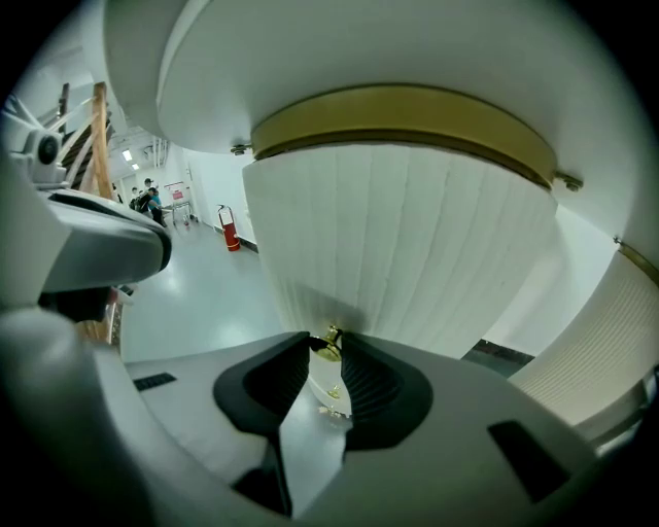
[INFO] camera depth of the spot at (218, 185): 144.0 cm.
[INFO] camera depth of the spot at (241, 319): 77.6 cm.
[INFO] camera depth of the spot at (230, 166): 113.7 cm.
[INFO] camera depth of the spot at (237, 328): 72.2 cm.
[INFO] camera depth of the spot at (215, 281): 103.9 cm.
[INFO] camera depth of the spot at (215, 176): 140.6 cm.
